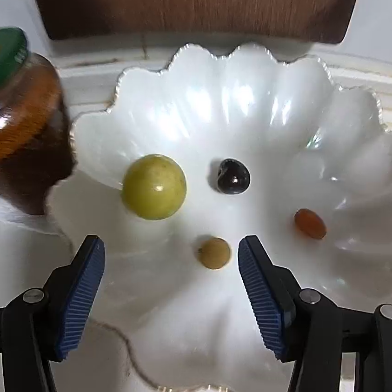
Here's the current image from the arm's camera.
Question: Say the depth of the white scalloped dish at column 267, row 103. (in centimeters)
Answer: 26.6

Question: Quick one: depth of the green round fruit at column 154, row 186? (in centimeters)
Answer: 19.7

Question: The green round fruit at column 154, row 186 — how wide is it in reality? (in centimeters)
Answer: 4.7

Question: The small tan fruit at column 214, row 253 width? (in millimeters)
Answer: 24

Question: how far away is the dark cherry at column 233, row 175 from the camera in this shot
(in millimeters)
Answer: 220

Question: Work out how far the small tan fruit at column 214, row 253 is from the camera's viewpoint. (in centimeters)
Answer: 19.6

